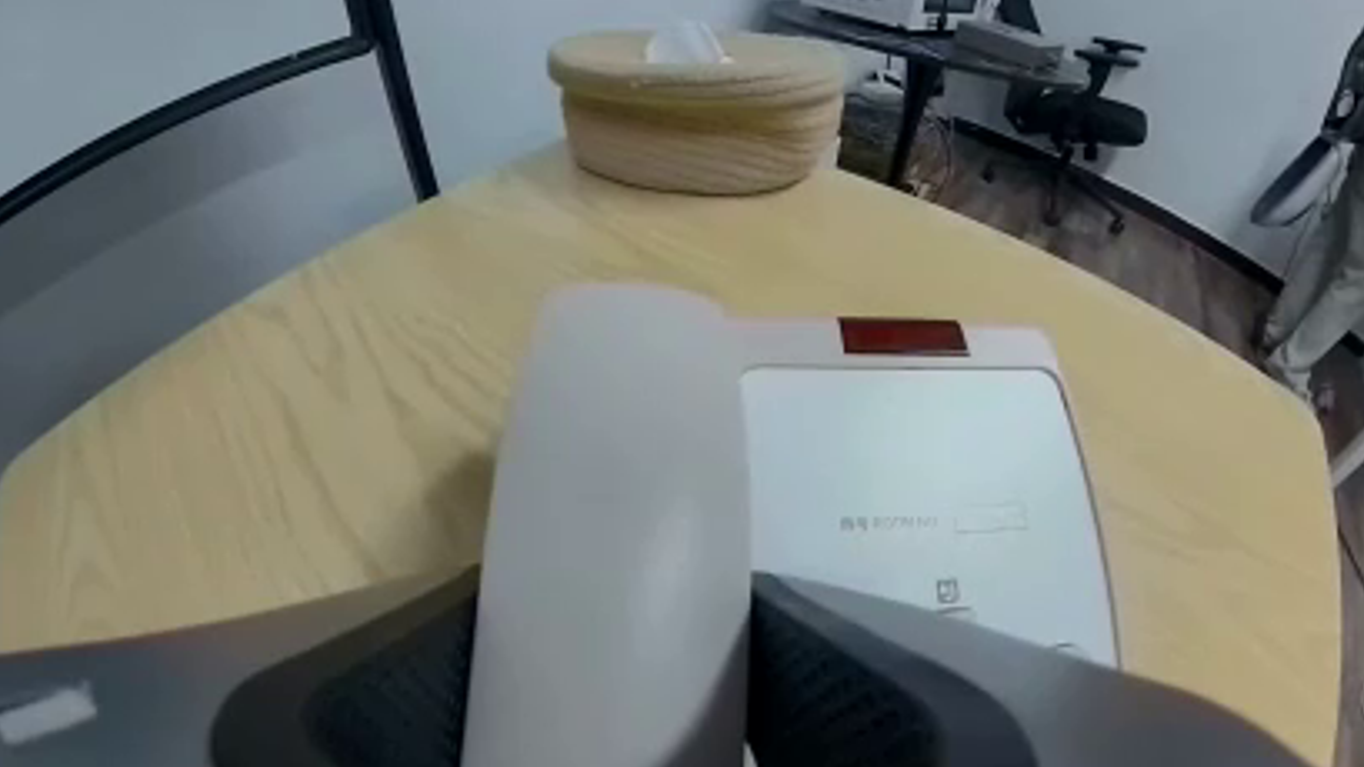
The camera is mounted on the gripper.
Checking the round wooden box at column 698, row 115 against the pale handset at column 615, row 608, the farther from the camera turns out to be the round wooden box.
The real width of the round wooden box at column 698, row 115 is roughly 8.8 centimeters.
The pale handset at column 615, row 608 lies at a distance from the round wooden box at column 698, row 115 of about 29.3 centimeters.
